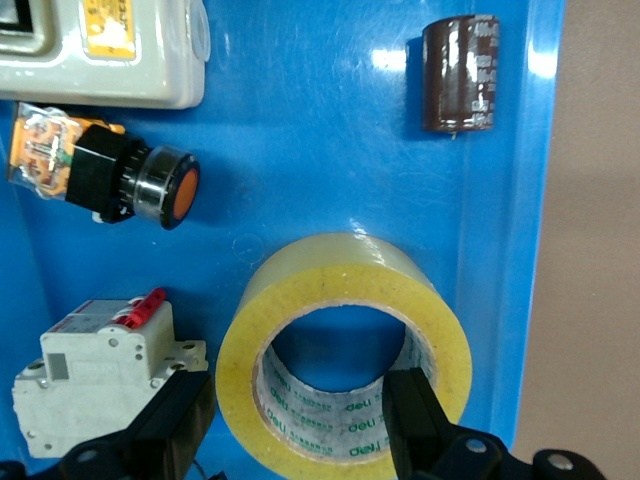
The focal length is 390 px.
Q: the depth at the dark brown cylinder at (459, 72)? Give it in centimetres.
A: approximately 15.1 centimetres
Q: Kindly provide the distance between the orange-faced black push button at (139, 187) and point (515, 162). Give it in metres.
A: approximately 0.154 metres
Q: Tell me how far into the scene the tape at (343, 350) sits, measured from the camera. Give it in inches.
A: approximately 8.4 inches
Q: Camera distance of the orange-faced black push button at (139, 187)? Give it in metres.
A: approximately 0.154 metres
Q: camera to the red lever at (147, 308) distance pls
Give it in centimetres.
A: approximately 18.2 centimetres
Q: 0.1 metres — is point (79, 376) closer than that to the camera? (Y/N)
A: N
